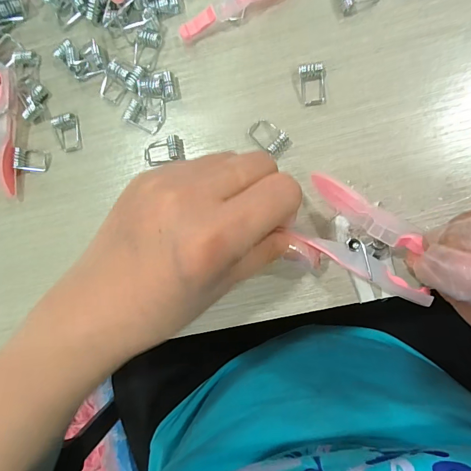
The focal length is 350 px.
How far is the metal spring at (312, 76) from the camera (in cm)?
20.3
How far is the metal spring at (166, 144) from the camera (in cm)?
21.5
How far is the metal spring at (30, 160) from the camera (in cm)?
22.6
